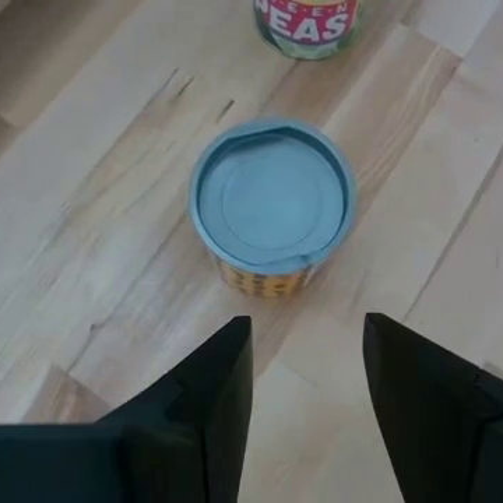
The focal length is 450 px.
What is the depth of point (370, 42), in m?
0.26
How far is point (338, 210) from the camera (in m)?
0.18
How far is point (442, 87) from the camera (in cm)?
25.8
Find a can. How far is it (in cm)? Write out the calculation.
Location: (273, 206)
Edge pixels: (229, 130), (317, 269)
Apparent size = √((317 − 229)² + (269 − 130)²) = 165 px
Physical size ≈ 6.6 cm
Depth = focal length × physical size / apparent size = 450 × 6.6 / 165 = 18.0 cm
